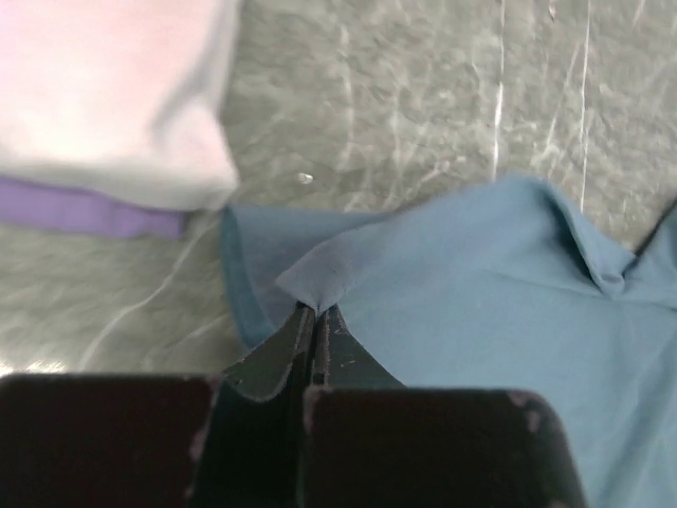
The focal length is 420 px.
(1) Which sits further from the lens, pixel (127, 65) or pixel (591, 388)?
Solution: pixel (591, 388)
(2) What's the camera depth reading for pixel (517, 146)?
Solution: 31.4 centimetres
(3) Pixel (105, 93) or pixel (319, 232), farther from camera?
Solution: pixel (319, 232)
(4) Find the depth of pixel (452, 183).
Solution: 28.7 centimetres
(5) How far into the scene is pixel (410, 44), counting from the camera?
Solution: 26.4 centimetres
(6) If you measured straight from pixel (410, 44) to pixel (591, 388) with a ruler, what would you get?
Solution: 33.2 centimetres
